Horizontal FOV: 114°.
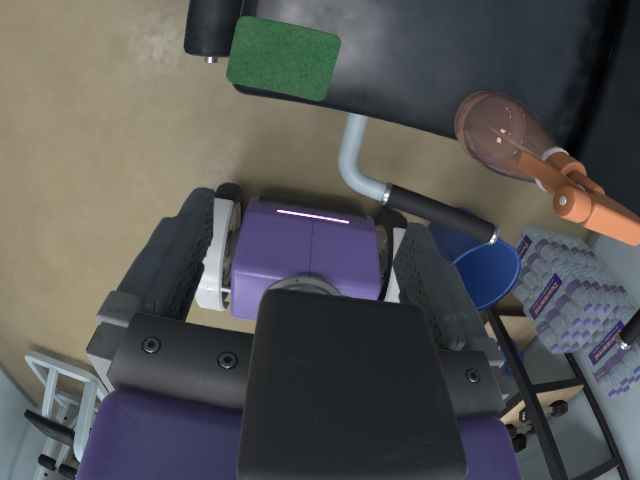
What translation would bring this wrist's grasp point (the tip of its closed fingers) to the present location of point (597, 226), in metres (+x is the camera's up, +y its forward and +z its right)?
(0.002, -0.027, 0.157)

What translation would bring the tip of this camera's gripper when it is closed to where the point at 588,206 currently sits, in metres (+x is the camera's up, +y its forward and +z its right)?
(0.012, -0.032, 0.144)

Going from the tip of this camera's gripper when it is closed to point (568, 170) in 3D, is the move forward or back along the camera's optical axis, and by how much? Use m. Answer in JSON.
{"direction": "forward", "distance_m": 0.022}

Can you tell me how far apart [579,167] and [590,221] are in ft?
0.261

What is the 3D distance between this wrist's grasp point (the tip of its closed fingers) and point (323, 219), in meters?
0.660

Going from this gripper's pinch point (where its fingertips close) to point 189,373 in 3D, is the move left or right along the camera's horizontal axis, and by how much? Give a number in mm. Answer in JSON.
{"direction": "left", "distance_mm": 22}

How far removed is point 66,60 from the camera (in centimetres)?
67.6

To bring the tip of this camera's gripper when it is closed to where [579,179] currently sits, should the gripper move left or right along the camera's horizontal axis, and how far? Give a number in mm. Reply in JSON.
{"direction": "right", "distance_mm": 185}

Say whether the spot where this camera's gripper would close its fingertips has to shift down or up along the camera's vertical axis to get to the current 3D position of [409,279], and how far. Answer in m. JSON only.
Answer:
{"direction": "down", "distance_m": 0.024}

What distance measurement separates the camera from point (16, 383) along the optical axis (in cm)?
201.4

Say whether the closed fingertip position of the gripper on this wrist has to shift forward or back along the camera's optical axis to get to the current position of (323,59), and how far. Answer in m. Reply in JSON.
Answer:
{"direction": "forward", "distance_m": 0.096}

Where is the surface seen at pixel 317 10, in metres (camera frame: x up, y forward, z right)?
(0.217, 0.252, -0.002)

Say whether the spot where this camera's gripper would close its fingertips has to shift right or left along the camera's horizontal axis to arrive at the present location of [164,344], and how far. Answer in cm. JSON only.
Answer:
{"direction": "left", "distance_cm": 2.9}

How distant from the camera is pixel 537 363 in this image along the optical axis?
1.281 metres

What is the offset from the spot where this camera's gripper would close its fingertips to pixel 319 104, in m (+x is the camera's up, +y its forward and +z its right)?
(0.135, 0.158, 0.005)

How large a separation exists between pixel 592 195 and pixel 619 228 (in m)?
0.028

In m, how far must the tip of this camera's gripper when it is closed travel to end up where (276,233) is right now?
0.605

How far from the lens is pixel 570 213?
128 mm

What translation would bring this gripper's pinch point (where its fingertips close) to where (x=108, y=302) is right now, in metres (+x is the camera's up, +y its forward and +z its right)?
(-0.023, -0.081, -0.055)

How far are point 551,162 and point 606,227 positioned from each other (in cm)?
8.0
